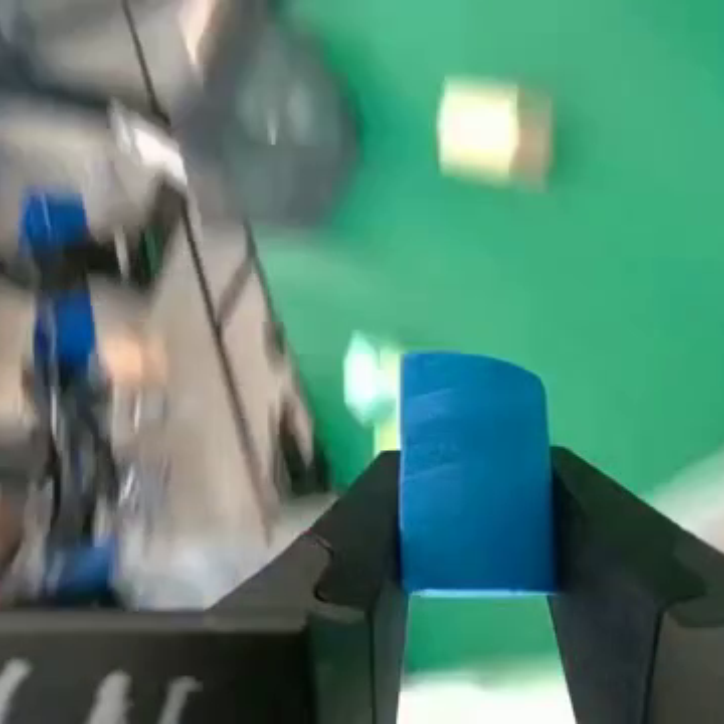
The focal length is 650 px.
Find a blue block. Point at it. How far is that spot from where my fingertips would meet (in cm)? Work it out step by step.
Where the fingertips would meet: pixel (462, 476), depth ~ 10.9 cm
Blue block: pixel (471, 473), depth ~ 8.5 cm
Ahead = object depth - fingertip depth = 8.5 - 10.9 = -2.4 cm
Right of the fingertips ~ -0.1 cm
Down from the fingertips ~ -0.4 cm
Distance = sqrt(ahead**2 + right**2 + down**2) = sqrt((-2.4)**2 + (-0.1)**2 + (-0.4)**2) = 2.4 cm
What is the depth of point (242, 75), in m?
0.592
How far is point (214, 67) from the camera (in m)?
0.582
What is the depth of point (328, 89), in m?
0.481
